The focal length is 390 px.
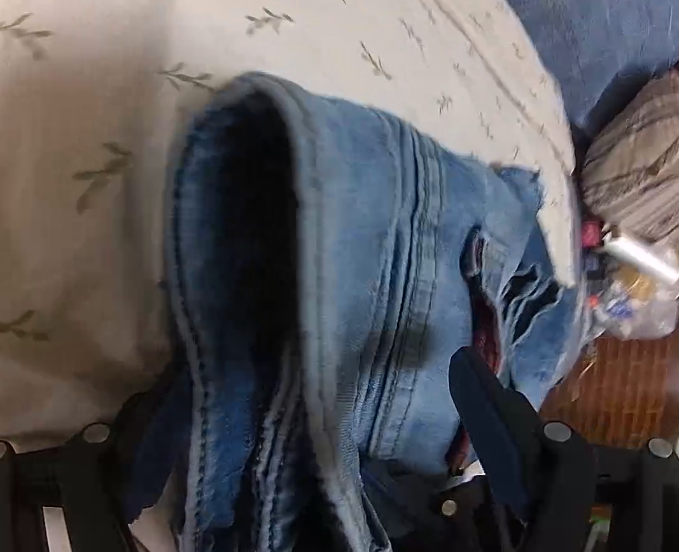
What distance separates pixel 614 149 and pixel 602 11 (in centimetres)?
25.4

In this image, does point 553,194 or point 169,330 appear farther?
point 553,194

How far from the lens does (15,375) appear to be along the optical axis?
3.01 inches

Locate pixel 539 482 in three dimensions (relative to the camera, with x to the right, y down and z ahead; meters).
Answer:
(0.040, 0.042, 0.063)

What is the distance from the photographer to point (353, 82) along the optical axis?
177mm

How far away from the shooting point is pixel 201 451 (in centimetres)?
8.9

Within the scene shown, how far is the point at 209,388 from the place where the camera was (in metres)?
0.093

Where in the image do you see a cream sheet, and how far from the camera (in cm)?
(93, 23), 9.0 cm

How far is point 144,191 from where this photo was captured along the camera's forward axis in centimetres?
10.9

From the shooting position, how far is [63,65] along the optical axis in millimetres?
85

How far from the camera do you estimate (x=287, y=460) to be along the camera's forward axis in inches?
3.52

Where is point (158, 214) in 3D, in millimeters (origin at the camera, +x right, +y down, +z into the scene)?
(-57, -19, 113)

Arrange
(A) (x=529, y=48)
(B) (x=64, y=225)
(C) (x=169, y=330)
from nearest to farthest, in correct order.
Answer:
1. (B) (x=64, y=225)
2. (C) (x=169, y=330)
3. (A) (x=529, y=48)

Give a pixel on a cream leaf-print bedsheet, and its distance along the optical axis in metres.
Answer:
[61,23], 0.081 metres

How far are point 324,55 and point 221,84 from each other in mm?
62

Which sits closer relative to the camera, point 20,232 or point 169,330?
point 20,232

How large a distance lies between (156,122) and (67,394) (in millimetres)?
89

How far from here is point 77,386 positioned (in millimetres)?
91

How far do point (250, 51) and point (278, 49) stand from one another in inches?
0.59
